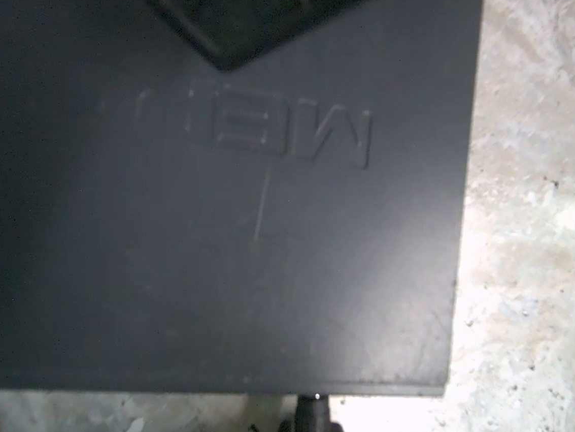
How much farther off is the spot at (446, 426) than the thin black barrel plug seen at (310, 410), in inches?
1.0 inches
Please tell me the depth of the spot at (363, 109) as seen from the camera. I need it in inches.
3.2 inches
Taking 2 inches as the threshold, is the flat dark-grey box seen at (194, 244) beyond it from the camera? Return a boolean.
True
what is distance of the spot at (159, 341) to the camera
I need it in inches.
2.8 inches
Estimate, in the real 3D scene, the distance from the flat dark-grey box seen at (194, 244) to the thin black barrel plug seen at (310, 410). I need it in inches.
1.8 inches
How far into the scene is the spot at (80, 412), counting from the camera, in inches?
3.4 inches
